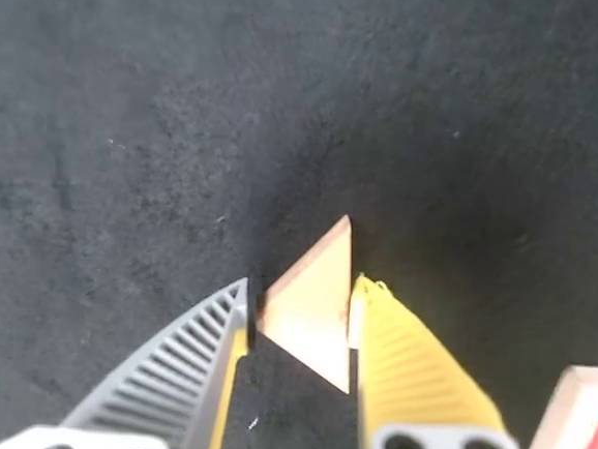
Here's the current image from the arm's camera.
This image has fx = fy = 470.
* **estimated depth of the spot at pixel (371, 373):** 94 millimetres
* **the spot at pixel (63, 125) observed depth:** 112 millimetres
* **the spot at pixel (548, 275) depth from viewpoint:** 130 millimetres
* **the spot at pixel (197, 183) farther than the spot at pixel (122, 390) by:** 32 millimetres
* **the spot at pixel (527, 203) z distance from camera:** 121 millimetres
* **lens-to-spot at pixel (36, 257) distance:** 126 millimetres
